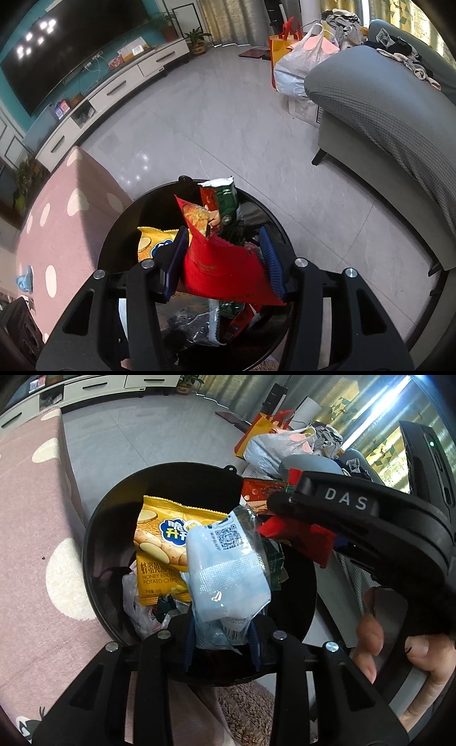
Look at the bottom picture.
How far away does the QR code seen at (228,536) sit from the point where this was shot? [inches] 4.0 inches
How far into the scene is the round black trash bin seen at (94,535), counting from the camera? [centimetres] 10.8 centimetres
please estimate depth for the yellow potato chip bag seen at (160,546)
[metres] 0.170 metres
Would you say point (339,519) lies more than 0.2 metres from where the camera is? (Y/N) N
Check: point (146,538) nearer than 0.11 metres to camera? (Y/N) N
